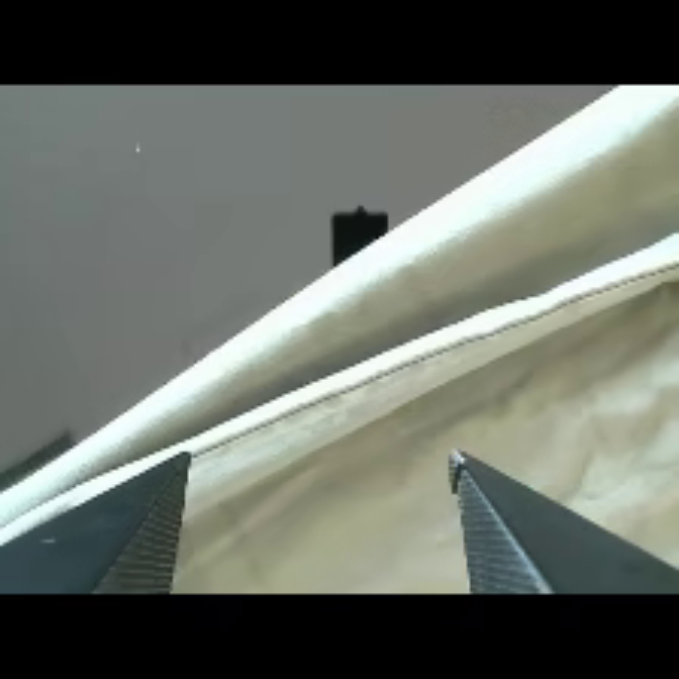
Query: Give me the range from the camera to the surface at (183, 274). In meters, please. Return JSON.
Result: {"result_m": 0.292}
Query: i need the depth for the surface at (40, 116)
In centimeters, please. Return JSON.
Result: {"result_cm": 28.9}
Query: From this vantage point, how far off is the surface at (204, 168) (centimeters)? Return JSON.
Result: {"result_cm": 28.6}
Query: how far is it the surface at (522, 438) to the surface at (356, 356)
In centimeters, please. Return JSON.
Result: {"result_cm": 6.9}
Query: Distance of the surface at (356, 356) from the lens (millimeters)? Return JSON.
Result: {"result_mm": 275}
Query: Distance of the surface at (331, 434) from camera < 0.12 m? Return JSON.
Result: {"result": false}
